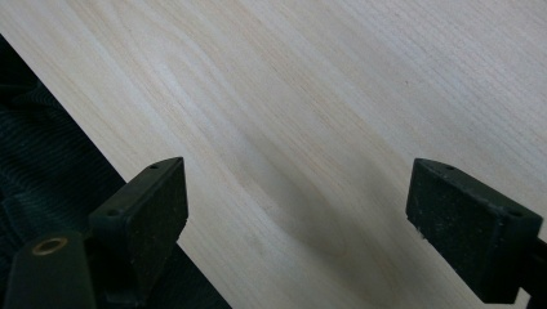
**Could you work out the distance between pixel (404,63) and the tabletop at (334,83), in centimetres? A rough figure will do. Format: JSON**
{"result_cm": 3}

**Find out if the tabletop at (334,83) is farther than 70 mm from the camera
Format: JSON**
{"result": true}

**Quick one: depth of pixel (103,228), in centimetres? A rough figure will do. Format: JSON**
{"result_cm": 6}

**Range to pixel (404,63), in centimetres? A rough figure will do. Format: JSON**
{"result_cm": 12}

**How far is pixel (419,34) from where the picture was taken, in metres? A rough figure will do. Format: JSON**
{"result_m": 0.12}

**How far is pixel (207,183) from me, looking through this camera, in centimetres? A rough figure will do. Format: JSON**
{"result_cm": 14}

